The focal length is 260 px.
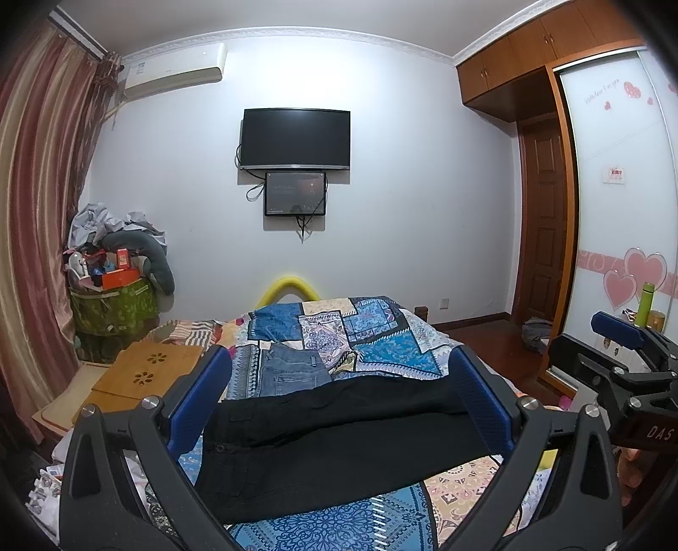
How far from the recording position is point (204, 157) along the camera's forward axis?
1478 mm

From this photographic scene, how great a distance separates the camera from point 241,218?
5.327ft

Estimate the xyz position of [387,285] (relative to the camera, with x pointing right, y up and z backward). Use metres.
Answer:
(0.362, -0.089, -1.958)

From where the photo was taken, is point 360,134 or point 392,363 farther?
point 360,134

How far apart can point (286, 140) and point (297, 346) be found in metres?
1.300

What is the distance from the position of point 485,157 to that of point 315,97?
1.574 meters

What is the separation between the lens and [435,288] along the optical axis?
81.42 inches

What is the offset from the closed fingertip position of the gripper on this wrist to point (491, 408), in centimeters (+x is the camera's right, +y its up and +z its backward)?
(5.4, -1.3, 5.8)

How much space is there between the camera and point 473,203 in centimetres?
199.7

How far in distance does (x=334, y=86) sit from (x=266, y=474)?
209.8 centimetres

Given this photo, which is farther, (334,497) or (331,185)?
(331,185)

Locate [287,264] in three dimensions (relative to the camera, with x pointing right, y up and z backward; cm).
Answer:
(-36.4, 5.9, -175.6)

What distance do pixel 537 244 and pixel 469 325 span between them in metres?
1.018

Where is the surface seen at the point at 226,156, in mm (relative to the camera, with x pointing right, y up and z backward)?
(-765, 787, -1514)

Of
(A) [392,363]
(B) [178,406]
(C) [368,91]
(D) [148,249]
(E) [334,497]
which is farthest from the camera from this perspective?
(C) [368,91]

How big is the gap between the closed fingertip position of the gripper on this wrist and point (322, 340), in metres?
0.817

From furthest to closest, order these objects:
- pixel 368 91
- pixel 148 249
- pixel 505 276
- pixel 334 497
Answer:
pixel 505 276, pixel 368 91, pixel 148 249, pixel 334 497

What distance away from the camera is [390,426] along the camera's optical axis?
15.96 inches

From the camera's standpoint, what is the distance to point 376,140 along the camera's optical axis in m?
1.711

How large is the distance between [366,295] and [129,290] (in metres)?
1.630

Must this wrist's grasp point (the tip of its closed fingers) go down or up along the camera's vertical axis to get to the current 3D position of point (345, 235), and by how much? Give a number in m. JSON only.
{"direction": "up", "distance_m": 0.302}

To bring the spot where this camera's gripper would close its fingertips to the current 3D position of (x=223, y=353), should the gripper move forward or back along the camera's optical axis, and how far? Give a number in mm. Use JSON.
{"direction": "back", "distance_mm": 22}

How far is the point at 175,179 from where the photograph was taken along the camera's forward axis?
1.455 metres

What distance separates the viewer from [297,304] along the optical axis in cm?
110.0

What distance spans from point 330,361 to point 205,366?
751 mm

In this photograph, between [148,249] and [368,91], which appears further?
[368,91]

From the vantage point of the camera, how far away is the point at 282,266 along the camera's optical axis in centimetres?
174.9
